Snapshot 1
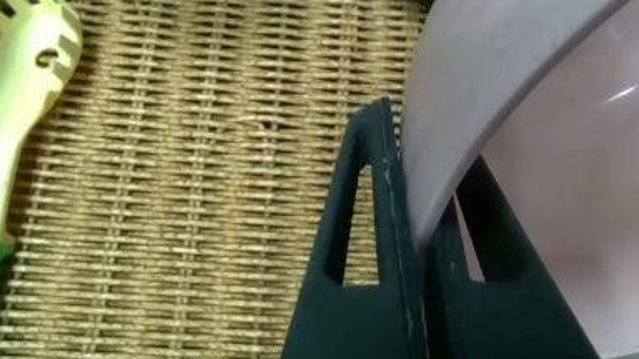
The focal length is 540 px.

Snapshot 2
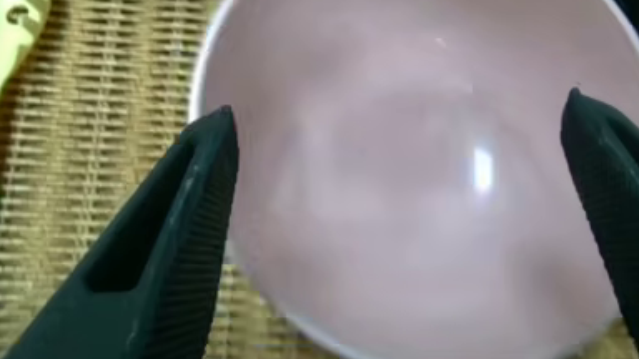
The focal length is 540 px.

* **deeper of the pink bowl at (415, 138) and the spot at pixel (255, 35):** The pink bowl at (415, 138)
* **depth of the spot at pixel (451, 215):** 23.1 centimeters
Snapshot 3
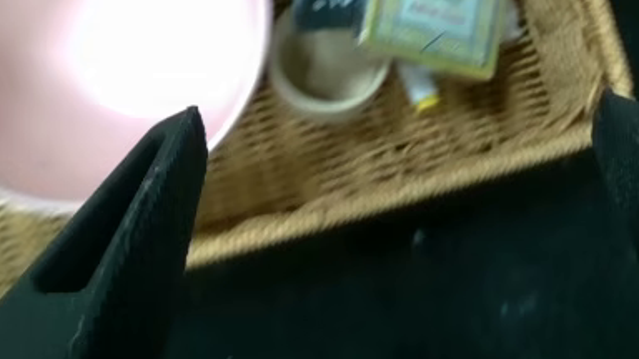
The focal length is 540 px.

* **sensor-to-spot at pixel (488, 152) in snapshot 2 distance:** 23.2 centimeters
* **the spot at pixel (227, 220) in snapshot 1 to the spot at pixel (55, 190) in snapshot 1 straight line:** 6.7 centimeters
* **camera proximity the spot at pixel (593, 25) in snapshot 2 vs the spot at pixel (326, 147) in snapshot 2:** The spot at pixel (593, 25) in snapshot 2
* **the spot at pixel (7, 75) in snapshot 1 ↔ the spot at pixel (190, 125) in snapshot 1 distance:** 7.0 centimeters
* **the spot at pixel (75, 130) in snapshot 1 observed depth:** 22.2 centimeters
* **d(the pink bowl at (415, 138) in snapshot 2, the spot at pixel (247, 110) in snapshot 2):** 8.3 centimeters
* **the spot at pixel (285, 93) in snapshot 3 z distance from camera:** 23.9 centimeters
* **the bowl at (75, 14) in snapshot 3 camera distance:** 27.3 centimeters
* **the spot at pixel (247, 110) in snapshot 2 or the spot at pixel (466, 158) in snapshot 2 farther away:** The spot at pixel (466, 158) in snapshot 2
